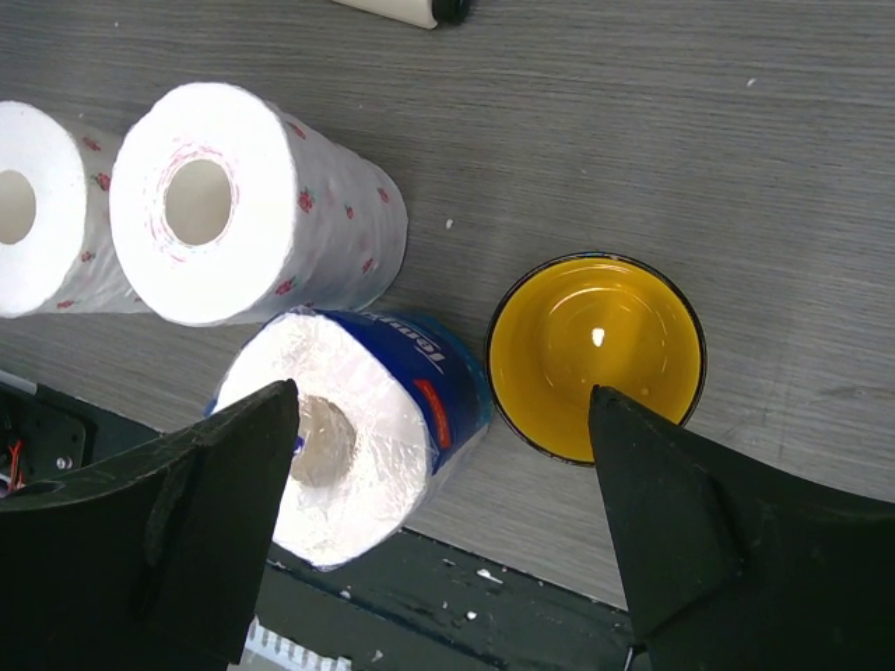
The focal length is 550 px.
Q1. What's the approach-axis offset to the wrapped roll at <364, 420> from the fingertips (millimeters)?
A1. About 34 millimeters, forward only.

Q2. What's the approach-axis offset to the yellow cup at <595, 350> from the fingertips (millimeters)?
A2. About 101 millimeters, forward only.

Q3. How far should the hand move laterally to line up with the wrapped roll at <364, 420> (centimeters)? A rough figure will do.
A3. From here, 3 centimeters left.

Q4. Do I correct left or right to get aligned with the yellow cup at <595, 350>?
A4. Right, no doubt.

